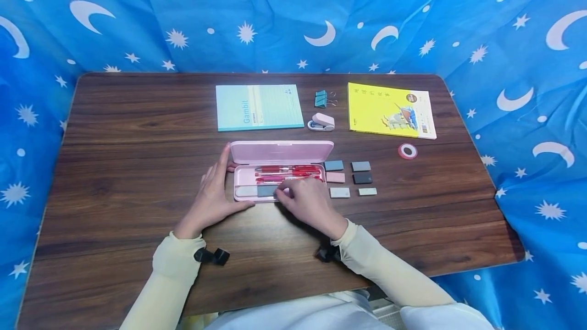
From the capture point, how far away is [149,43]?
48.6 cm

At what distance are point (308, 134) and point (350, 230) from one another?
275 millimetres

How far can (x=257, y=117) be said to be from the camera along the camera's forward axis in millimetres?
545

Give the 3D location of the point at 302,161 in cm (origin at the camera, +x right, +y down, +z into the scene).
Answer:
(2.9, -0.7, 51.0)

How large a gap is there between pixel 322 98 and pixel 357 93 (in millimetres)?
106

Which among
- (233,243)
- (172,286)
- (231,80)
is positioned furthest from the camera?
(231,80)

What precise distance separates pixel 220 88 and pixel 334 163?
357 millimetres

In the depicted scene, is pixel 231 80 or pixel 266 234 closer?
pixel 266 234

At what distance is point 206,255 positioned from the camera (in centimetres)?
38.0

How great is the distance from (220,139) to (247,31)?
0.904ft

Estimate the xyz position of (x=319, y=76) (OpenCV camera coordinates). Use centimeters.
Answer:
(8.6, -28.4, 63.9)

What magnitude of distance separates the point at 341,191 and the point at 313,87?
33.2 centimetres

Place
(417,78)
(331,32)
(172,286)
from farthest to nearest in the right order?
(417,78) > (331,32) > (172,286)

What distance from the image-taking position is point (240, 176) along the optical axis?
1.585 ft

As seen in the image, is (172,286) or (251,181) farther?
(251,181)

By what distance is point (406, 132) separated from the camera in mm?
582

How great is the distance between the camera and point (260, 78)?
608 mm

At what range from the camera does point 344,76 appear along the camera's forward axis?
0.65 metres

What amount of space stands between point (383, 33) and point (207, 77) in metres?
0.46

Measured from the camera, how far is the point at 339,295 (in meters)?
0.54

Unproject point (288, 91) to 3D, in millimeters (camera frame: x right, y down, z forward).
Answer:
(-3, -219, 589)

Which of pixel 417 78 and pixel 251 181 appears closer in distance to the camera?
pixel 251 181

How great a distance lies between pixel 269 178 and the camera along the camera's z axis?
1.603ft
